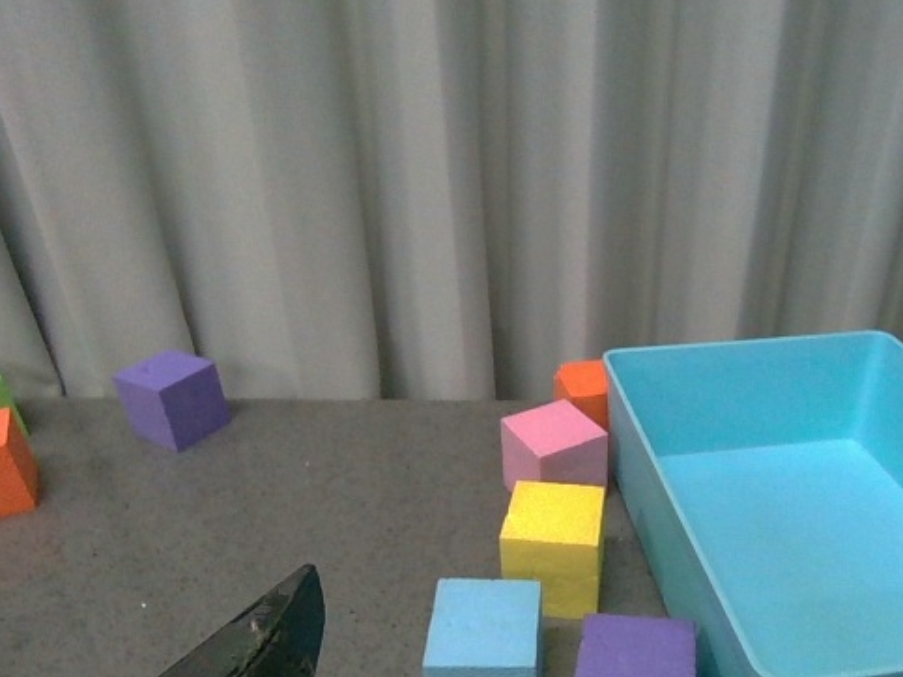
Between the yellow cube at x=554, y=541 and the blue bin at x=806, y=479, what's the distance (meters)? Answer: 0.253 meters
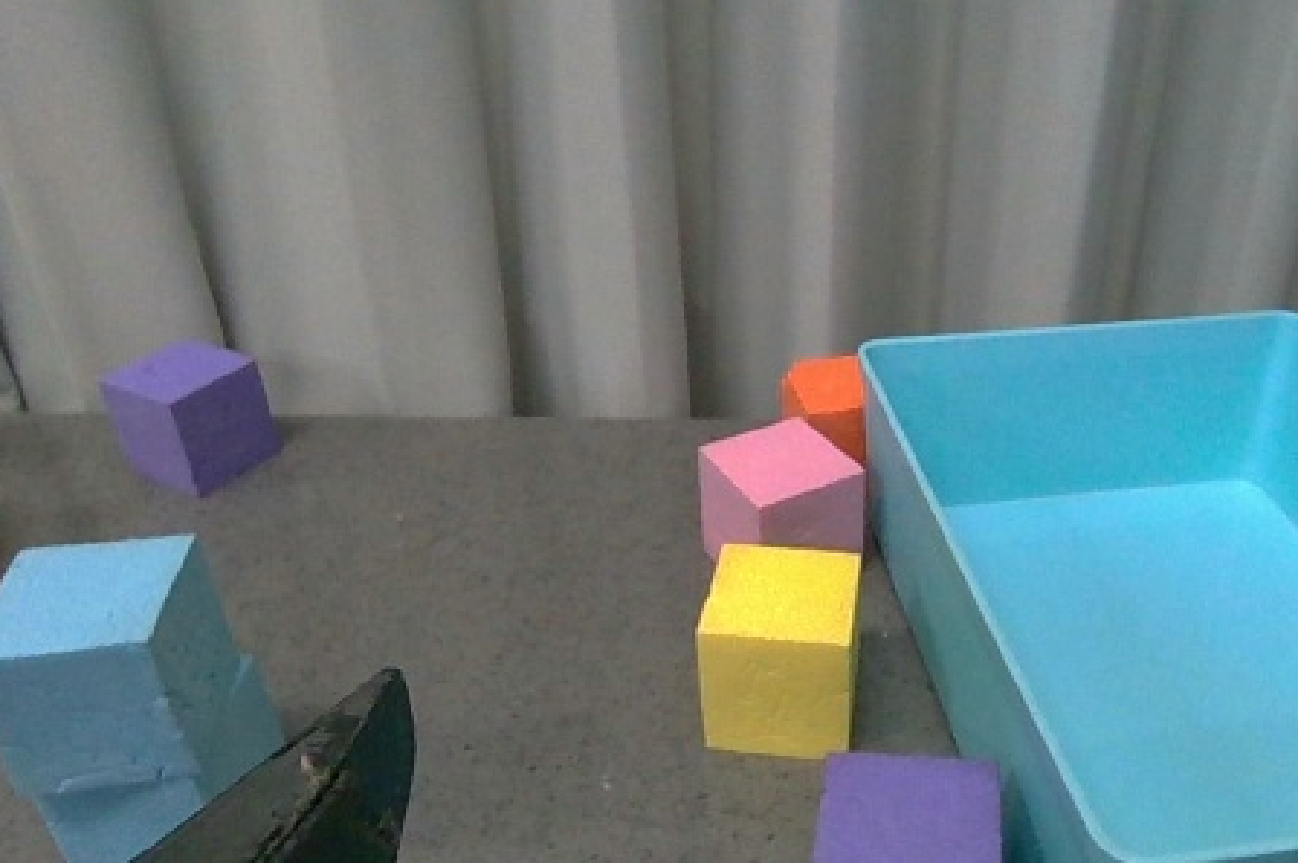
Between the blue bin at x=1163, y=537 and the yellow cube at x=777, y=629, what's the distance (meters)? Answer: 0.252 meters
